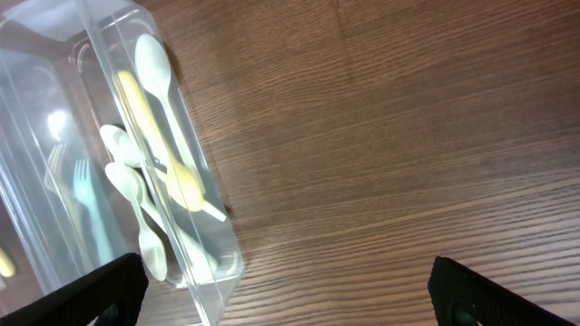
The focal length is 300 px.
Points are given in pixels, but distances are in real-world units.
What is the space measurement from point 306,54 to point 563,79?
202 mm

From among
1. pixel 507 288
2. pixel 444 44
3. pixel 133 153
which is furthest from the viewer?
pixel 133 153

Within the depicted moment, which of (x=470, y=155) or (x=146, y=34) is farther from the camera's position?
(x=146, y=34)

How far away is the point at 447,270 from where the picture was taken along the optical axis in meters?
0.086

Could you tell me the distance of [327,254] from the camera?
29.0 cm

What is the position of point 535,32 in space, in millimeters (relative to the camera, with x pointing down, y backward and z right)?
(-100, -226, 189)

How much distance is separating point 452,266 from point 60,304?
0.098 meters

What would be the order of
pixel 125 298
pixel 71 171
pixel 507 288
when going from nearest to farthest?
pixel 125 298 < pixel 507 288 < pixel 71 171

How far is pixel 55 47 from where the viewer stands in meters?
0.302

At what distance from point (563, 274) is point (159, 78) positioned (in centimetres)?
39.9

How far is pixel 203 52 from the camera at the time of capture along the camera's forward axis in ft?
0.920

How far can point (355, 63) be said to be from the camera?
25.5cm

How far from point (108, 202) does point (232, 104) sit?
18.8 cm

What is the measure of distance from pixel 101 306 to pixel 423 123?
0.251m

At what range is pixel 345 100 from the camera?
0.859 feet

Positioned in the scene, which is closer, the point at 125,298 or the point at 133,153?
the point at 125,298

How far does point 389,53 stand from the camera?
248mm

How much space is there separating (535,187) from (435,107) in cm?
10.5

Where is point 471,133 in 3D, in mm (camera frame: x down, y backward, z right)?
(-24, -246, 152)

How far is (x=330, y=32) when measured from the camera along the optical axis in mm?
255

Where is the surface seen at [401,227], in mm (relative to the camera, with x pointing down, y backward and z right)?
(59, -271, 102)

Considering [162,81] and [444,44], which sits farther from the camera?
[162,81]

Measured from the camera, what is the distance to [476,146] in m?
0.247
